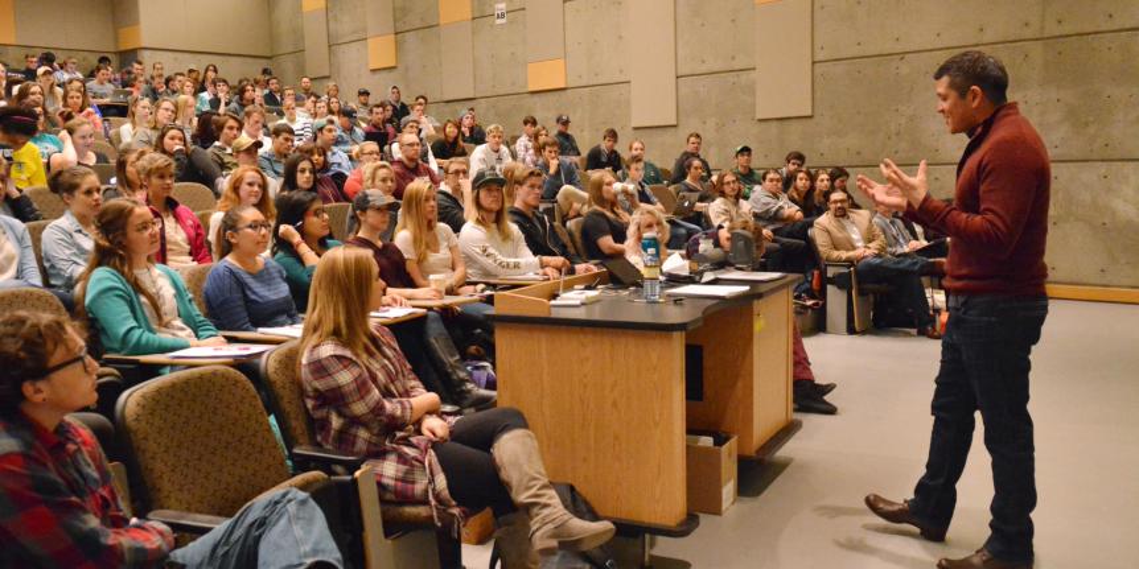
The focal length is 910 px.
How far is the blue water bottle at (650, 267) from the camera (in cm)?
328.7
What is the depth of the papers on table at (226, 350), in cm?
287.1
